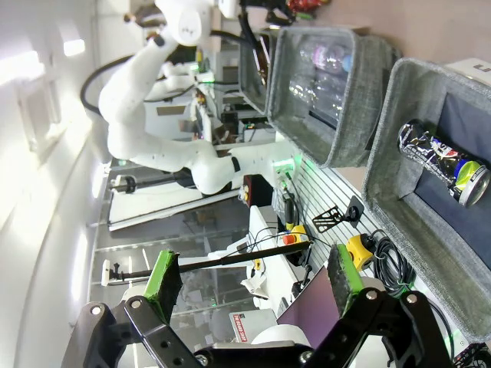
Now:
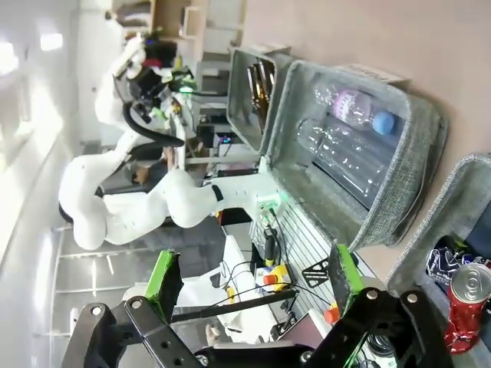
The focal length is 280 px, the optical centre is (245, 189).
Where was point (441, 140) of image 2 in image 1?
hidden
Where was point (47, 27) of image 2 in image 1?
[69, 33]
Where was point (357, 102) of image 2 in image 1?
[330, 51]
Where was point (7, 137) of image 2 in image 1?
[39, 138]
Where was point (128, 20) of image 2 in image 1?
[147, 21]
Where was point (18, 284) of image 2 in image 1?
[55, 276]
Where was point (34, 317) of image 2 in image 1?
[71, 307]
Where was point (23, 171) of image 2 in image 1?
[56, 170]
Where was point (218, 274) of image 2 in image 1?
[244, 244]
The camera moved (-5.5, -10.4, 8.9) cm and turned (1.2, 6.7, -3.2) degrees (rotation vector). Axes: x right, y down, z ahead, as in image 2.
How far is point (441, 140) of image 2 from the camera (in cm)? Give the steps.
Match in image 1: hidden, so can't triangulate
Depth by eye ≈ 29.5 cm
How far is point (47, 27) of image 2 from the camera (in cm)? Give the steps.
Match in image 1: (69, 33)
Lens distortion: too large to triangulate
Depth by eye ≈ 259.9 cm
